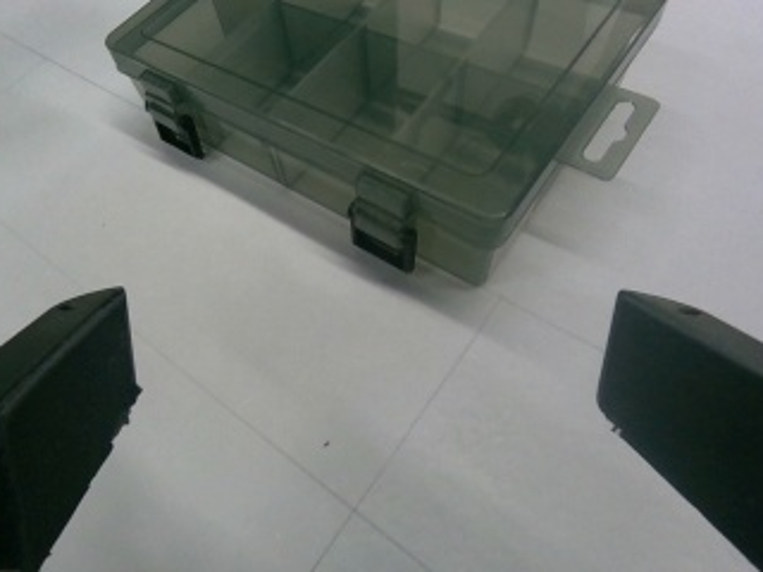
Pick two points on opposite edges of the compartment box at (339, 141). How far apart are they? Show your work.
True size ≈ 19.7 cm
Endpoints: (168, 141), (633, 141)
Apparent size = 633 − 168 = 465 px
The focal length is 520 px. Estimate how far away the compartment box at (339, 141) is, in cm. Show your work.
Depth = focal length × true size / apparent size = 520 × 19.7 / 465 = 22.0 cm
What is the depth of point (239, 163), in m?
0.249
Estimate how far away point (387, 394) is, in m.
0.183
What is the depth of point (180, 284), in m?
0.220
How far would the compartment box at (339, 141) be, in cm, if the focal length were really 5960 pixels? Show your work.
Depth = focal length × true size / apparent size = 5960 × 19.7 / 465 = 252.5 cm
